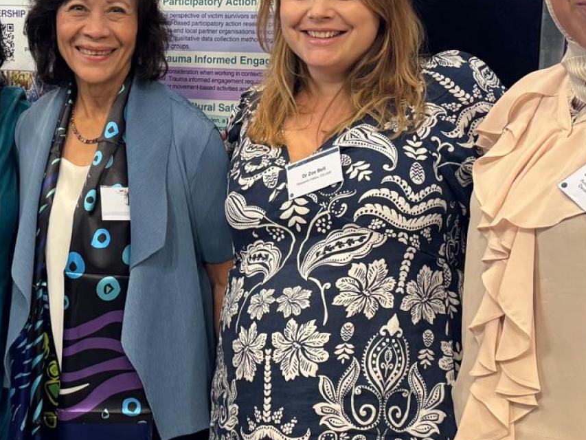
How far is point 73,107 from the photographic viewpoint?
177cm

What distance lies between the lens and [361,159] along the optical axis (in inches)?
59.1

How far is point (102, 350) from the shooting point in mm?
1679

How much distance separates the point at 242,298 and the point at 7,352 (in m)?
0.49

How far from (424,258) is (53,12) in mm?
847

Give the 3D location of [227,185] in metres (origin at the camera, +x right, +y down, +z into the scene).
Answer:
(-0.12, -0.06, 1.67)

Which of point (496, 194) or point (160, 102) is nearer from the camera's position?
point (496, 194)

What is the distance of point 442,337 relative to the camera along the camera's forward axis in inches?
61.4

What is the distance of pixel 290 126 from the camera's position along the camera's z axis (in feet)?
5.33

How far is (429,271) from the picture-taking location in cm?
154

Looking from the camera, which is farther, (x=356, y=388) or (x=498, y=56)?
(x=498, y=56)

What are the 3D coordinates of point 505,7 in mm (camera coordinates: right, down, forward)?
(441, -447, 1949)

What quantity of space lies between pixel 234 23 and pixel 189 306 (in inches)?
30.3

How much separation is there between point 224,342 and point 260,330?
0.43 feet

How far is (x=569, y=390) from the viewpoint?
4.42 feet

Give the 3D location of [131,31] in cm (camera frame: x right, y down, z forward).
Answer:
(-31, -36, 172)

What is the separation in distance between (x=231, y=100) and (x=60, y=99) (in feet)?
1.77

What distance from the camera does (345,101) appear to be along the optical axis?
5.26ft

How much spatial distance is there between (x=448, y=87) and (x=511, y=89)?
0.49 ft

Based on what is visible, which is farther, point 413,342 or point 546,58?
point 546,58

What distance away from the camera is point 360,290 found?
1500 millimetres
